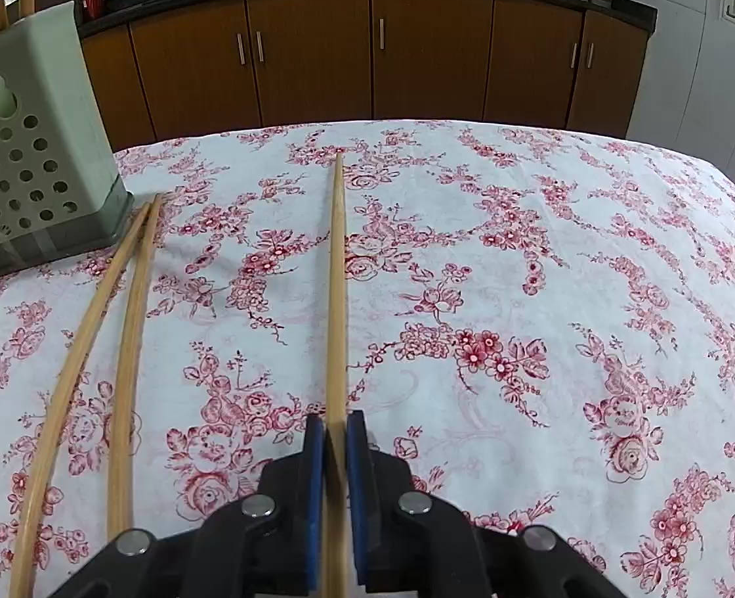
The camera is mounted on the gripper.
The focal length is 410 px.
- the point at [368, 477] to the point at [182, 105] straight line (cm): 138
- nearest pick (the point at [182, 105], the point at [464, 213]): point at [464, 213]
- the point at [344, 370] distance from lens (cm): 14
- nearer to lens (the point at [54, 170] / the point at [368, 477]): point at [368, 477]
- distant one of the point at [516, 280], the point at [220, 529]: point at [516, 280]
